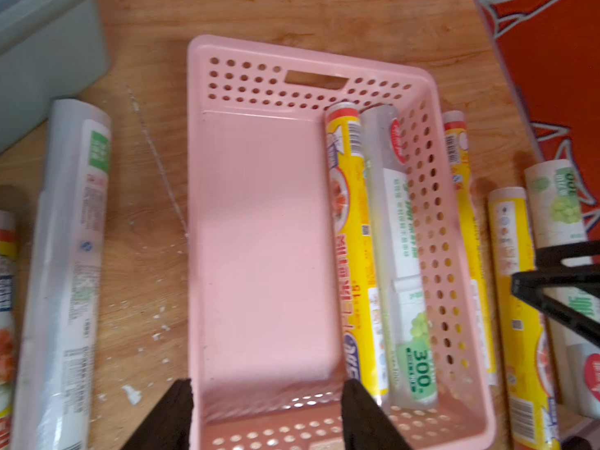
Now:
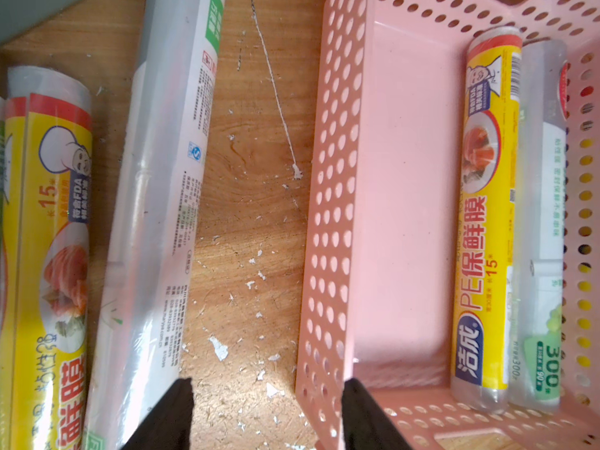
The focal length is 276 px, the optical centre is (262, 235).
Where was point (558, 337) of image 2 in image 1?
[425, 341]
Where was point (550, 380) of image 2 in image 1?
[421, 380]
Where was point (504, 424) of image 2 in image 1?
hidden
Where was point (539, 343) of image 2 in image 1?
[407, 349]
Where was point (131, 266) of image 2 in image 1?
[36, 339]
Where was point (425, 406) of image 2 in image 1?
[319, 420]
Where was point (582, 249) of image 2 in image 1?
[434, 264]
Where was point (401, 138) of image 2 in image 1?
[278, 196]
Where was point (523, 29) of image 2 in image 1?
[356, 101]
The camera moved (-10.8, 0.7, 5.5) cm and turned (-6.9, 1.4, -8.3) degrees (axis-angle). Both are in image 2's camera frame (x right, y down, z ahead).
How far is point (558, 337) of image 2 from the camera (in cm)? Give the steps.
Same point in image 1: (425, 341)
Lens distortion: small, but non-square pixels can throw off triangulation
Estimated depth ≈ 22.8 cm
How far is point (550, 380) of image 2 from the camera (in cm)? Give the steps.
Same point in image 1: (421, 380)
Lens distortion: small, but non-square pixels can throw off triangulation
Estimated depth ≈ 22.5 cm
